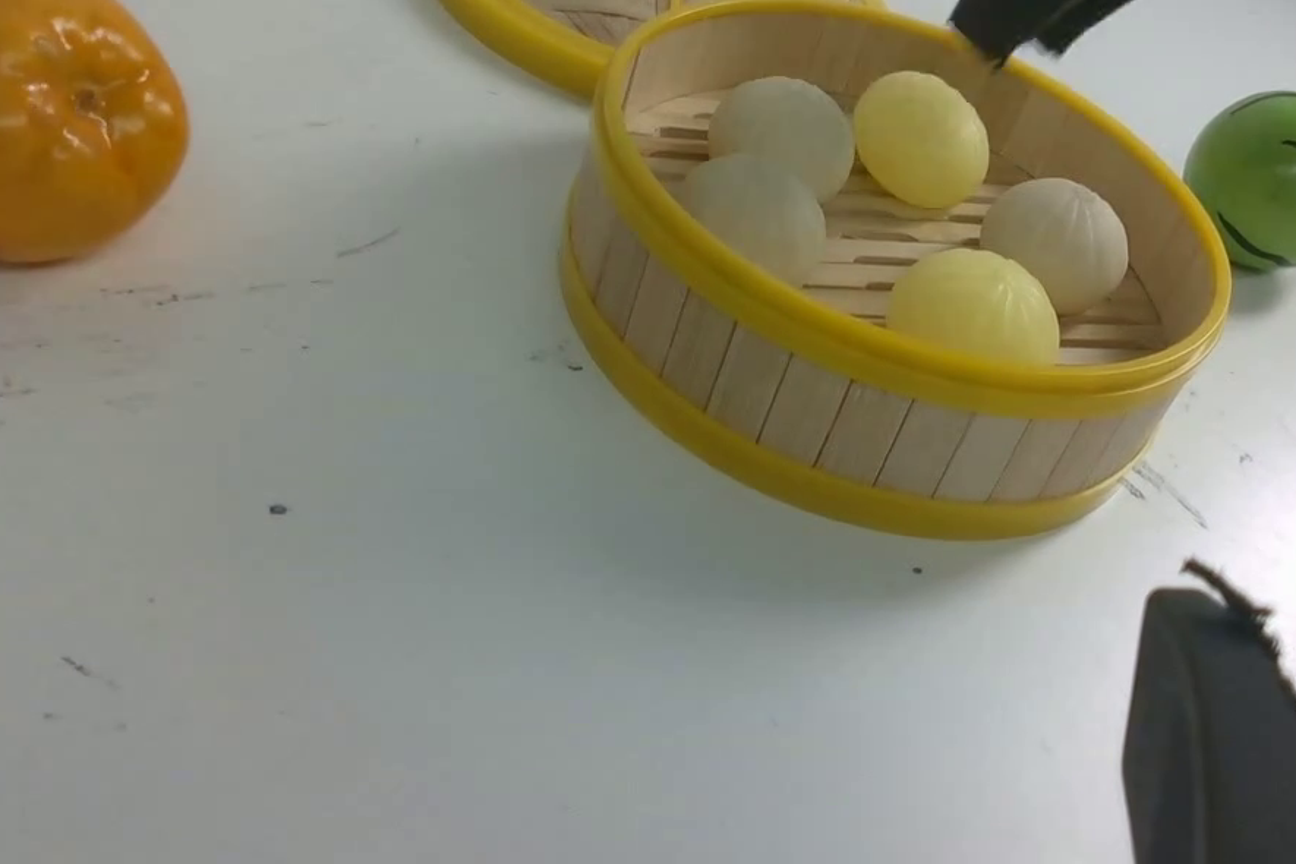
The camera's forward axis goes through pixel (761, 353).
Report x, y, z in mm for the yellow bun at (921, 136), relative to the camera, with axes x right, y down, z forward.
[57, -78, 478]
